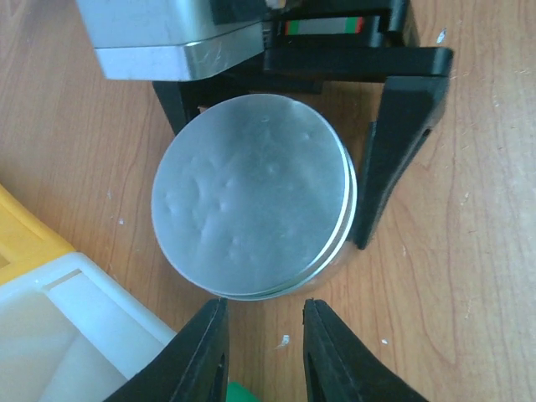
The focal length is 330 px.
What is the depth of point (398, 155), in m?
0.125
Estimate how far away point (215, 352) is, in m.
0.080
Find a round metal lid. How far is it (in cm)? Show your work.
Location: (252, 180)
Edges: (182, 274), (319, 114)
Apparent size = √((319 − 182)² + (274 − 114)²) = 211 px
Actual size ≈ 8.1 cm
Depth = focal length × actual size ÷ apparent size = 330 × 8.1 ÷ 211 = 12.7 cm
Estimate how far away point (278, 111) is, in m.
0.128
